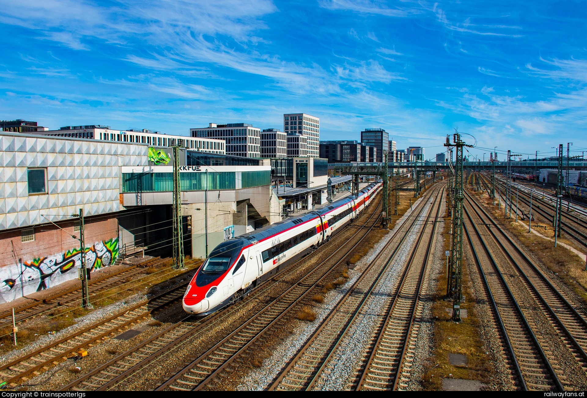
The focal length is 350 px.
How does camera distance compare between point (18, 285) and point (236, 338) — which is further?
point (18, 285)

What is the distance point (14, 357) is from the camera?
12.4 meters

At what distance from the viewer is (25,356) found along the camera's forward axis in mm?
12234

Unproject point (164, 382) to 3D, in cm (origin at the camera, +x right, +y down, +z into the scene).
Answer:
(-398, 563, 1066)

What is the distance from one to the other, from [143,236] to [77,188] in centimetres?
828

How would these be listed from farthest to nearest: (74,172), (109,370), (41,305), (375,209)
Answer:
1. (375,209)
2. (74,172)
3. (41,305)
4. (109,370)

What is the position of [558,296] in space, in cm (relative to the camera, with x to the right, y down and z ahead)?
(1411, 519, 1847)

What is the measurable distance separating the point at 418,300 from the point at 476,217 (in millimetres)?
36810

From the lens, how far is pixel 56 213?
68.9ft

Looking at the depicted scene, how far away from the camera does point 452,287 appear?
18719 mm

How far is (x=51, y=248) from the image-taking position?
829 inches

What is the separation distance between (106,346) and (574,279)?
2598 centimetres

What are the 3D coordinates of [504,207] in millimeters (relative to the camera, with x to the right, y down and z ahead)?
(37886, 1593, 62406)

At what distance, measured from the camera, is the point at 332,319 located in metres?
15.7

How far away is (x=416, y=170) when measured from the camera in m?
76.6

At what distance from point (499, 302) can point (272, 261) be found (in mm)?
12140

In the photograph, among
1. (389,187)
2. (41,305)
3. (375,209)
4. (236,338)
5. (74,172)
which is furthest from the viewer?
(389,187)

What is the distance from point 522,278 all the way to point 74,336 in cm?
2430

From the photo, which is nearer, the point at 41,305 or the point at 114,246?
the point at 41,305

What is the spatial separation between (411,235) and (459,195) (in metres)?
20.1

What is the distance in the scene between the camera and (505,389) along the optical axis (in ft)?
34.3

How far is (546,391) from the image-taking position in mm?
10492

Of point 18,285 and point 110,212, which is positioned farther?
point 110,212
